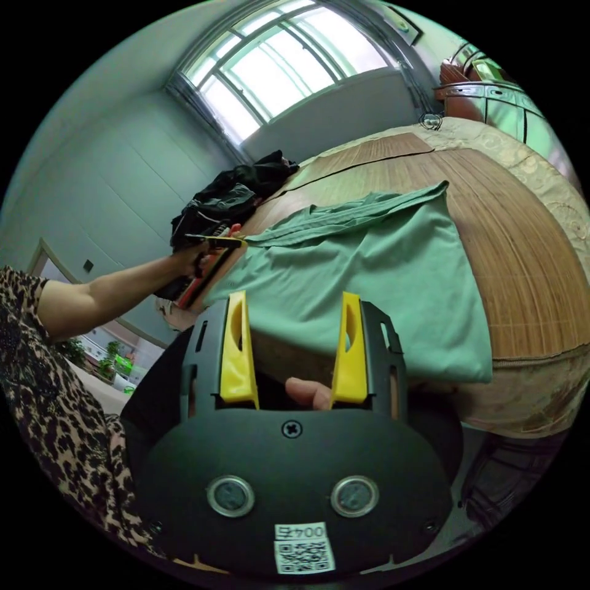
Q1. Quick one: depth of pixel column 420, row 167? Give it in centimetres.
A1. 38.2 centimetres

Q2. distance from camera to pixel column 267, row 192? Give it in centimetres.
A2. 106.1 centimetres

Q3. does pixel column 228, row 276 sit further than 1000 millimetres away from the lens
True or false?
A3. false

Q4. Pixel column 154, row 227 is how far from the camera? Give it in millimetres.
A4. 1604 millimetres

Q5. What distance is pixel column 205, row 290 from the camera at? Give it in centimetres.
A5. 65.7 centimetres

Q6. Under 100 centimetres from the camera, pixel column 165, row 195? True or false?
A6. false

